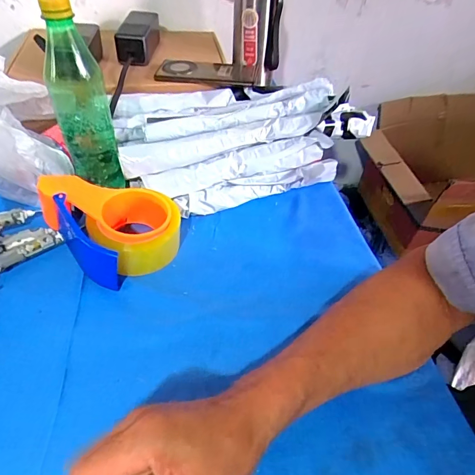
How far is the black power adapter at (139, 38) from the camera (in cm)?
68.4
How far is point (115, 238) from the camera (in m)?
0.414
